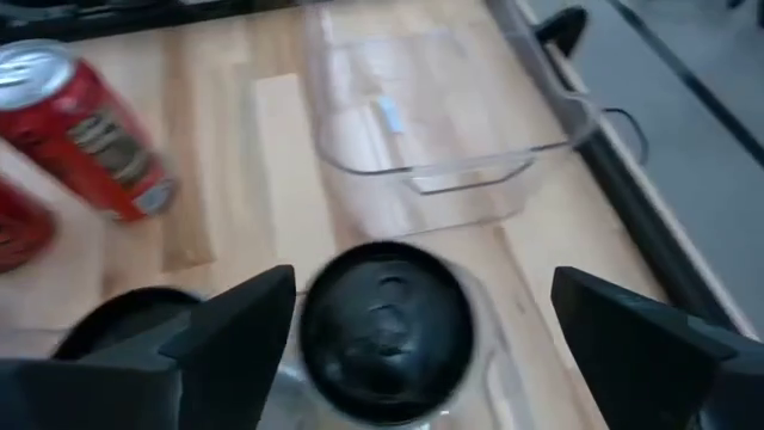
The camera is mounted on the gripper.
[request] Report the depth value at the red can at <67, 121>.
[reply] ~21.7 centimetres
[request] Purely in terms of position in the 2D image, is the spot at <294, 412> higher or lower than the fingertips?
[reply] lower
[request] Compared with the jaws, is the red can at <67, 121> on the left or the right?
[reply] left
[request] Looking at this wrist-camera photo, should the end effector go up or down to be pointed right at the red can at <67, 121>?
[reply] up
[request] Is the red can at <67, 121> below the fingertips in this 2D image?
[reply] no
